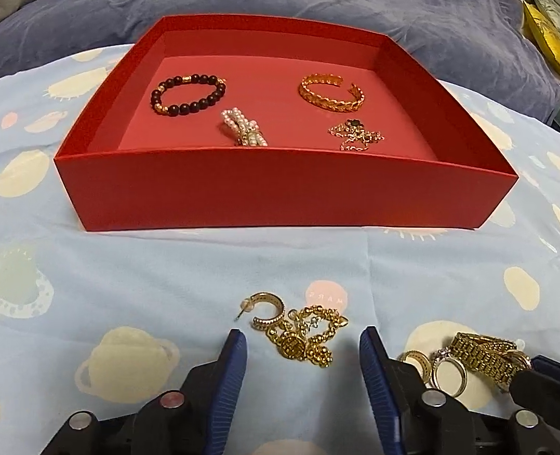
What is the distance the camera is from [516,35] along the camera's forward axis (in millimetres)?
873

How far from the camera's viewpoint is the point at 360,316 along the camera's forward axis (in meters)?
0.137

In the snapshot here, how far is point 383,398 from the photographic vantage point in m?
0.077

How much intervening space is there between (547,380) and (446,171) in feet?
0.358

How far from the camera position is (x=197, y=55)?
11.69 inches

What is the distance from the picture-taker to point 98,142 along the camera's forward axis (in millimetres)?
157

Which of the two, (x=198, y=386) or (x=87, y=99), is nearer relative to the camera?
(x=198, y=386)

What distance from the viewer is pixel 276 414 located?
0.345ft

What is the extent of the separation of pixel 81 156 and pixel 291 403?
0.129m

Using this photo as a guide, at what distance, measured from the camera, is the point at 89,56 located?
28.5cm

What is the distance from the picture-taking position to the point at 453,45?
70.3 centimetres

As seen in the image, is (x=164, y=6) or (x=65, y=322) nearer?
(x=65, y=322)

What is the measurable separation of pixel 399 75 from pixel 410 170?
0.632 ft

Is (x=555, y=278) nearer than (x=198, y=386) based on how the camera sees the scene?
No

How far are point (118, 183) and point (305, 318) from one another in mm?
100

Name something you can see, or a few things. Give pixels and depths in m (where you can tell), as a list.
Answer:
- table [18,221]
- chain [356,134]
- box [283,190]: 0.143 m

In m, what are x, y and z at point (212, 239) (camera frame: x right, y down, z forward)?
(-0.033, 0.006, 0.153)

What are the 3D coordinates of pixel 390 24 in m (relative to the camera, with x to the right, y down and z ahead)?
(0.270, -0.536, 0.681)
